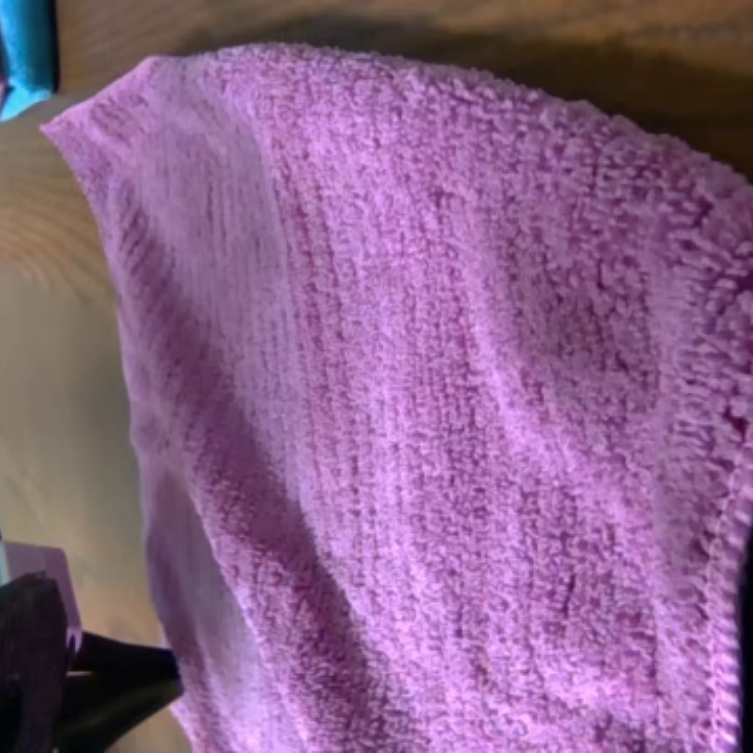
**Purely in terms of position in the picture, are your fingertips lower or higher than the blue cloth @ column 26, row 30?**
Lower

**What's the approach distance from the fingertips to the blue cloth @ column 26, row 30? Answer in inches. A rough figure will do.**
12 in

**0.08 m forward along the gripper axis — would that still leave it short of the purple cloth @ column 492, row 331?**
No

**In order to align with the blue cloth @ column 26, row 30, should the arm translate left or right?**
Left

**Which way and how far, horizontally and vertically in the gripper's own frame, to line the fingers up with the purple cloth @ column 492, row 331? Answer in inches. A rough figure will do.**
Right: 1 in; up: 1 in

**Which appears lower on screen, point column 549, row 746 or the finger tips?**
Point column 549, row 746

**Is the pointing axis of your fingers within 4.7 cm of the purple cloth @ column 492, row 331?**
Yes

